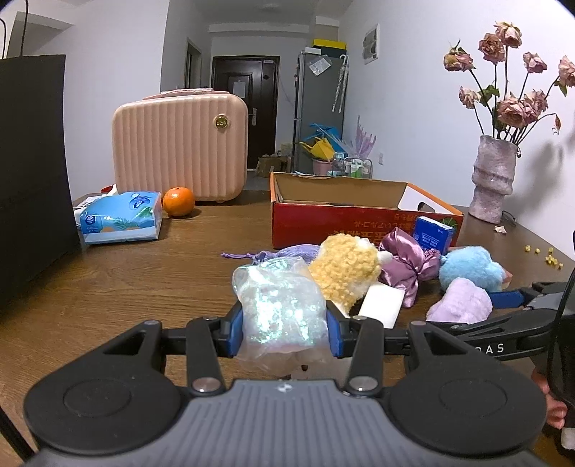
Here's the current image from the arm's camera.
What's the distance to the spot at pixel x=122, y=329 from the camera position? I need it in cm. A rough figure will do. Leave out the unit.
22

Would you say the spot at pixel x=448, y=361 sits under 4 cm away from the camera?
Nope

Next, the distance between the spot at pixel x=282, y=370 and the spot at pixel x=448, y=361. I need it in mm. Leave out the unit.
89

